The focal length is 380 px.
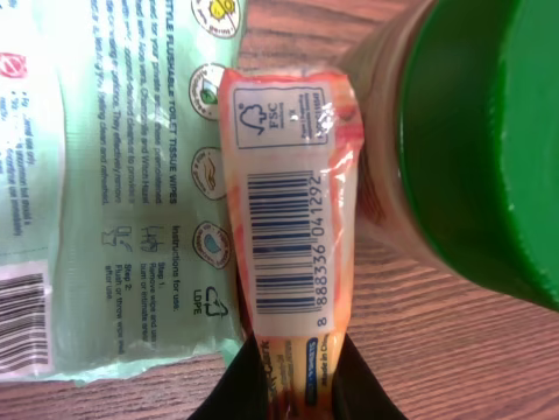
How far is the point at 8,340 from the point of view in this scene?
0.298ft

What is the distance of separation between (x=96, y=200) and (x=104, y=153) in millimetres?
11

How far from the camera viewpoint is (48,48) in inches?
3.20

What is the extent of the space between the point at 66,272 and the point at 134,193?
0.080 ft

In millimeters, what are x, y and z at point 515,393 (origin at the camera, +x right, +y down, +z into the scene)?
(105, 82, 161)

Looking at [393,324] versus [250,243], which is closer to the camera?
[250,243]

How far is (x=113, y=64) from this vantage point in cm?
8.5

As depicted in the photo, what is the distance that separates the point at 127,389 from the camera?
0.119 meters

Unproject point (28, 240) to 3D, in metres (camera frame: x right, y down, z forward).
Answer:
(-0.056, 0.007, 0.088)

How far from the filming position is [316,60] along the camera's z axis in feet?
0.401

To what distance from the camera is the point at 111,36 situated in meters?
0.083

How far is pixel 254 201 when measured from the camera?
6.6 cm

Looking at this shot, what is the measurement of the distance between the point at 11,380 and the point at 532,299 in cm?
11.5

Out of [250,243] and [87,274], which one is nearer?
[250,243]

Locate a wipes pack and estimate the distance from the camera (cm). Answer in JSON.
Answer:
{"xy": [76, 175], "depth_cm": 8.9}

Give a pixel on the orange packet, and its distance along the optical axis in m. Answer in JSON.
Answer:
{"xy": [285, 222], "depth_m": 0.066}

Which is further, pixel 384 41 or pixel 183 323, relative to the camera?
pixel 183 323

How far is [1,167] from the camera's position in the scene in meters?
0.083

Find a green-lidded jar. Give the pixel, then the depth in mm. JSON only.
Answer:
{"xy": [542, 152], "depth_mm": 46}

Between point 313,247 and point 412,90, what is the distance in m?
0.030
